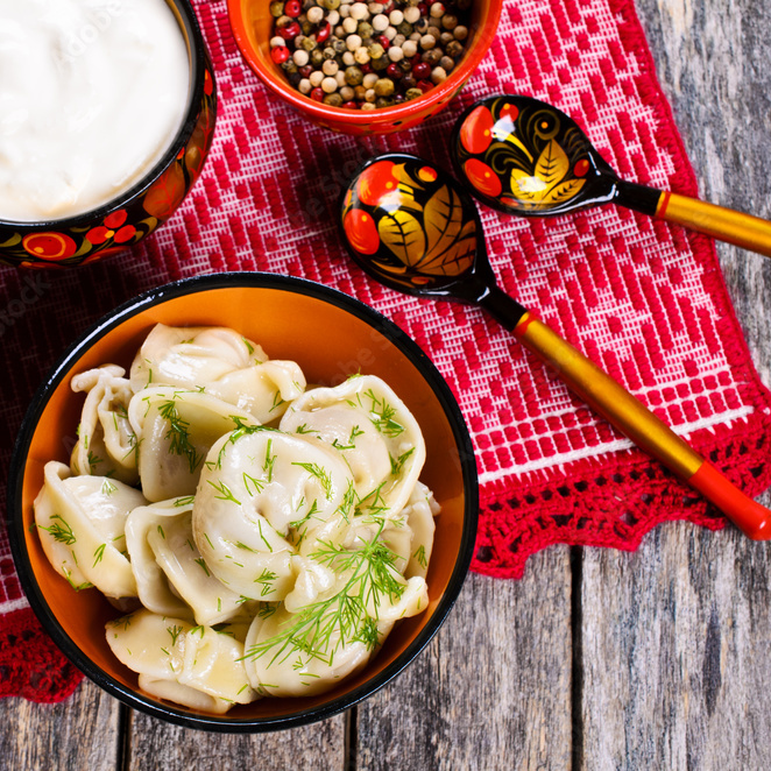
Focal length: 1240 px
Operator: Would you say the khokhloma painted spoon near (458, 268) or the spot at pixel (33, 85) is farther from the camera?
A) the spot at pixel (33, 85)
B) the khokhloma painted spoon near (458, 268)
Robot: B
Operator: Would you say the dill sprig or the spot at pixel (683, 331) is farther from the camera?
A) the spot at pixel (683, 331)
B) the dill sprig
Robot: A
Operator: Would you say the spot at pixel (719, 452) or the spot at pixel (184, 409) is farther from the camera?
A) the spot at pixel (719, 452)
B) the spot at pixel (184, 409)
Robot: A
Operator: how far the khokhloma painted spoon near (458, 268) from the orange interior bowl near (323, 360)
A) 24.9 cm
B) 13.1 cm
C) 6.9 cm
Robot: C
Operator: Estimate the distance from the camera to the orange interior bowl near (323, 360).
A) 39.6 cm
B) 18.8 cm
Robot: A
Operator: Compute the depth of the spoon handle near (643, 426) in camera coordinates.
A) 395.9 cm
B) 42.1 cm
C) 187.5 cm
D) 88.8 cm
Robot: B
Operator: How far is the spoon handle near (643, 426) away from the dill sprig near (340, 605)?
A) 62.7 cm
B) 14.1 cm
C) 132.4 cm
D) 29.7 cm
Robot: B
Operator: How far is it from the spot at pixel (683, 331) over to the spot at pixel (719, 452)?
A) 7.3 cm
B) 4.5 cm
Robot: B
